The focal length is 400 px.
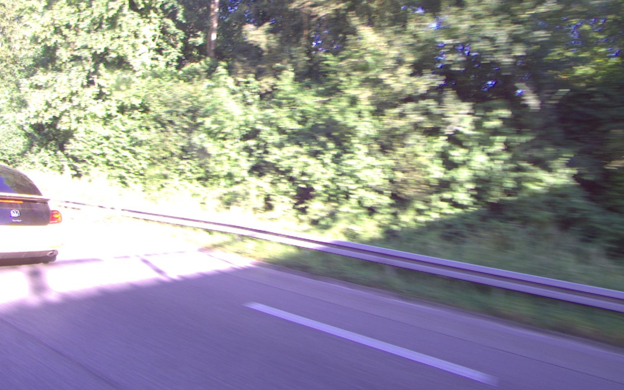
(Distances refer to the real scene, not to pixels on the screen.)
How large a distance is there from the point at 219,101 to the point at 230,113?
59 centimetres

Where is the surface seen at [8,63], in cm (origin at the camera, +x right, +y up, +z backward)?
(-2441, 1020, -3064)

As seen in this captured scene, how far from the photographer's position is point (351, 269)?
333 inches

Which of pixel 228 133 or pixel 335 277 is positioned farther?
pixel 228 133

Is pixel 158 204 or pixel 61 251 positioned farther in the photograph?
pixel 158 204

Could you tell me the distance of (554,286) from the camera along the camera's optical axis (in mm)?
6798

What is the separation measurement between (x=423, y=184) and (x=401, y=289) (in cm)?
414

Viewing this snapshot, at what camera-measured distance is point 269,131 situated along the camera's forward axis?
44.8 ft

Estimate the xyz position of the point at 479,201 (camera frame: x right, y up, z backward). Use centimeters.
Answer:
(449, -16, -1087)

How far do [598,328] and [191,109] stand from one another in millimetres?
14000

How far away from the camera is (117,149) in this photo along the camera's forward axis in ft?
56.2

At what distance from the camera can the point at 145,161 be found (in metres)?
16.5

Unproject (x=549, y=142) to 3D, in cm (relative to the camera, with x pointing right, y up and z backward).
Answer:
(662, 142, -1145)

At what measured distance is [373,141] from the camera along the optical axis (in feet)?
39.4

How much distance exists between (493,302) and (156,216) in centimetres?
918

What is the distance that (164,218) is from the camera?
37.3ft

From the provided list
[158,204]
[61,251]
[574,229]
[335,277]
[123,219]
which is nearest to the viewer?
[61,251]

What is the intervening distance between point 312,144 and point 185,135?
18.7ft

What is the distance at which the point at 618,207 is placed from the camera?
1063cm

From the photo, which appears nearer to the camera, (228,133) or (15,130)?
(228,133)

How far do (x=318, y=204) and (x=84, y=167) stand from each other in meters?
12.8

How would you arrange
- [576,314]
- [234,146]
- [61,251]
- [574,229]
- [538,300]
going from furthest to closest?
1. [234,146]
2. [574,229]
3. [538,300]
4. [576,314]
5. [61,251]

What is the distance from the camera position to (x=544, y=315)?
22.2 feet
